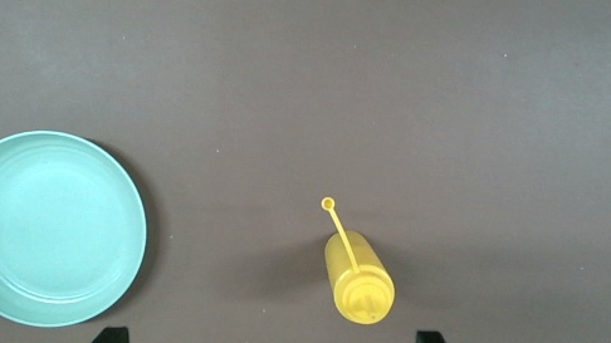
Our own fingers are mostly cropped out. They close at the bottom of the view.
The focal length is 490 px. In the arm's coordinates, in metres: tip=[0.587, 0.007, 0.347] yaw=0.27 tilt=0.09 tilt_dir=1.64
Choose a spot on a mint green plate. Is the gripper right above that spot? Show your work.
Mint green plate: pixel (47, 219)
Where the gripper would land: (289, 212)
Offset right in the image ≈ -0.252 m
Offset up in the image ≈ -0.003 m
Image right, in the arm's axes = (cos(yaw), sin(yaw)) = (cos(0.27), sin(0.27)) = (0.964, 0.267)
Image up, in the arm's axes = (-sin(yaw), cos(yaw)) = (-0.267, 0.964)
Move = offset right × image right + offset up × image up = -0.252 × (0.964, 0.267) + (-0.003) × (-0.267, 0.964) = (-0.242, -0.070) m
Target = tip + move = (0.587, 0.007) + (-0.242, -0.070) = (0.345, -0.063) m
Length of the move = √((-0.242)² + (-0.070)²) = 0.252 m
Lined up (within 0.02 m)? 0.252 ≥ 0.02, so no
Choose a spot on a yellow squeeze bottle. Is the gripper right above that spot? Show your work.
Yellow squeeze bottle: pixel (362, 287)
Where the gripper would land: (289, 212)
Offset right in the image ≈ 0.057 m
Offset up in the image ≈ -0.040 m
Image right, in the arm's axes = (cos(yaw), sin(yaw)) = (cos(0.27), sin(0.27)) = (0.964, 0.267)
Image up, in the arm's axes = (-sin(yaw), cos(yaw)) = (-0.267, 0.964)
Move = offset right × image right + offset up × image up = 0.057 × (0.964, 0.267) + (-0.040) × (-0.267, 0.964) = (0.066, -0.023) m
Target = tip + move = (0.587, 0.007) + (0.066, -0.023) = (0.653, -0.016) m
Length of the move = √(0.066² + (-0.023)²) = 0.070 m
Lined up (within 0.02 m)? 0.070 ≥ 0.02, so no
